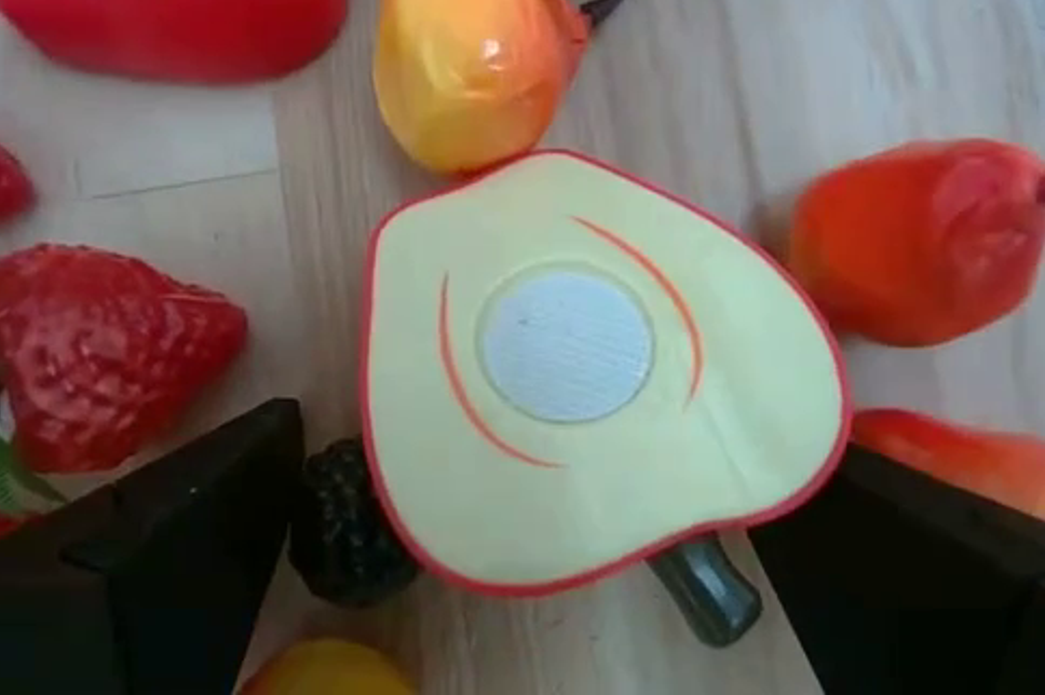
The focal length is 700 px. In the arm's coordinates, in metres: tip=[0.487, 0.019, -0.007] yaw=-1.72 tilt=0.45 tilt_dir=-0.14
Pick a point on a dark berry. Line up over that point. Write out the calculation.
Dark berry: pixel (350, 557)
Spot straight below the gripper: (519, 429)
Gap right in the image ≈ -0.024 m
Gap up in the image ≈ -0.017 m
Image right, in the arm's axes = (cos(yaw), sin(yaw)) = (cos(-1.72), sin(-1.72)) = (-0.149, -0.989)
Image up, in the arm's axes = (-sin(yaw), cos(yaw)) = (0.989, -0.149)
Move = gap right × image right + gap up × image up = -0.024 × (-0.149, -0.989) + (-0.017) × (0.989, -0.149) = (-0.013, 0.026) m
Target = tip + move = (0.487, 0.019) + (-0.013, 0.026) = (0.474, 0.045) m
Length of the move = √((-0.013)² + 0.026²) = 0.029 m
Lined up already (within 0.02 m)? 0.029 ≥ 0.02, so no
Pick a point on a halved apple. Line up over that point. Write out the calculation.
Halved apple: pixel (605, 389)
Spot straight below the gripper: (519, 429)
Gap right in the image ≈ 0.006 m
Gap up in the image ≈ 0.007 m
Image right, in the arm's axes = (cos(yaw), sin(yaw)) = (cos(-1.72), sin(-1.72)) = (-0.149, -0.989)
Image up, in the arm's axes = (-sin(yaw), cos(yaw)) = (0.989, -0.149)
Move = gap right × image right + gap up × image up = 0.006 × (-0.149, -0.989) + 0.007 × (0.989, -0.149) = (0.006, -0.007) m
Target = tip + move = (0.487, 0.019) + (0.006, -0.007) = (0.493, 0.012) m
Length of the move = √(0.006² + (-0.007)²) = 0.009 m
Lined up already (within 0.02 m)? 0.009 < 0.02, so yes
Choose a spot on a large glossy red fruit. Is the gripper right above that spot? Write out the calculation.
Large glossy red fruit: pixel (115, 337)
Spot straight below the gripper: (519, 429)
Gap right in the image ≈ -0.052 m
Gap up in the image ≈ 0.012 m
Image right, in the arm's axes = (cos(yaw), sin(yaw)) = (cos(-1.72), sin(-1.72)) = (-0.149, -0.989)
Image up, in the arm's axes = (-sin(yaw), cos(yaw)) = (0.989, -0.149)
Move = gap right × image right + gap up × image up = -0.052 × (-0.149, -0.989) + 0.012 × (0.989, -0.149) = (0.020, 0.050) m
Target = tip + move = (0.487, 0.019) + (0.020, 0.050) = (0.507, 0.069) m
Length of the move = √(0.020² + 0.050²) = 0.054 m
Lined up (within 0.02 m)? 0.054 ≥ 0.02, so no
